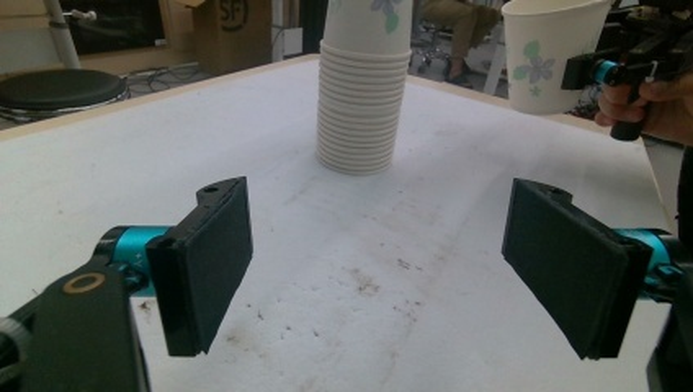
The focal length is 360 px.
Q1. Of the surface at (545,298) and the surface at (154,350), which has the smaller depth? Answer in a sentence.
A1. I'd say the surface at (545,298).

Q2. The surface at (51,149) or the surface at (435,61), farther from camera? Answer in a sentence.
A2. I think the surface at (435,61).

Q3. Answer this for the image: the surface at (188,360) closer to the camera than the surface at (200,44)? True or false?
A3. true

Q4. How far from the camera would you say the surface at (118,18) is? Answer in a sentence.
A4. It's about 2294 mm away.

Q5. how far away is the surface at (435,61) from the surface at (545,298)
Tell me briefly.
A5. 3657 mm

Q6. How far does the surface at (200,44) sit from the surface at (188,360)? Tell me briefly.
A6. Estimated: 2827 mm.

